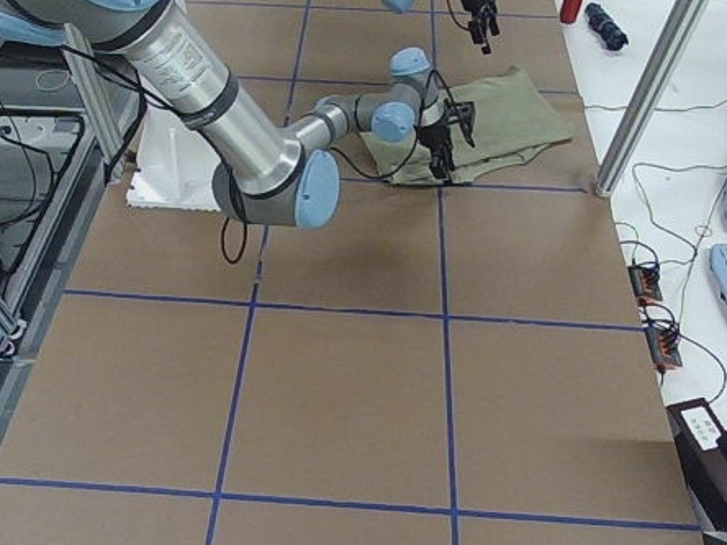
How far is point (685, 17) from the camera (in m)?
1.085
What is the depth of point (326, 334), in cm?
121.7
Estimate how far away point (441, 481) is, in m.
1.037
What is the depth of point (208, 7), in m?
1.953
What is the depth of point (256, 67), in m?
1.764
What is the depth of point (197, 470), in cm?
105.5
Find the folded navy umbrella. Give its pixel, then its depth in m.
(605, 25), 2.030 m
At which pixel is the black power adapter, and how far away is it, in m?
(696, 426), 1.142 m
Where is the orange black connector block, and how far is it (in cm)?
(644, 277), 138.1 cm
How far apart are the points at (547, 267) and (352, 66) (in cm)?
88.0
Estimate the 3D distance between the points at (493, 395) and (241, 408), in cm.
47.2
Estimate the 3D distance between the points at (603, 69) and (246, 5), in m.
1.170
